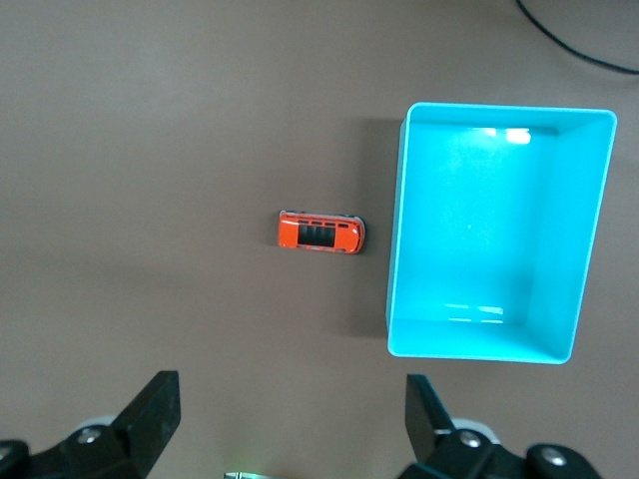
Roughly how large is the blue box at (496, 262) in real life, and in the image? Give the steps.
Actual size ≈ 31.7 cm
Edges: (489, 359), (509, 107)
Size in pixels = √((509 - 489)² + (359 - 107)²) = 253 px
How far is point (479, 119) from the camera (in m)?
0.505
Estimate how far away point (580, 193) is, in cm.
47.7
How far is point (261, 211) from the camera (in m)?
0.578
